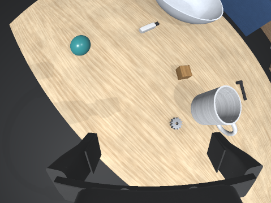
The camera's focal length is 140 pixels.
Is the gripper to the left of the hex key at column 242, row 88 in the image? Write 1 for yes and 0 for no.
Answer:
1
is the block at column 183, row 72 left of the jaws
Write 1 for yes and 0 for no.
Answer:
0
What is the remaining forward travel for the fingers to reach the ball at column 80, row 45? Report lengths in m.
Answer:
0.152 metres ahead.
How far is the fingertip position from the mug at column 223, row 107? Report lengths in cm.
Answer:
Approximately 22.8 centimetres.
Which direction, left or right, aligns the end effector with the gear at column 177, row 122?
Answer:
The gear at column 177, row 122? right.
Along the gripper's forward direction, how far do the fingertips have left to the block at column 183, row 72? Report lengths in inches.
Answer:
Still 7.2 inches.
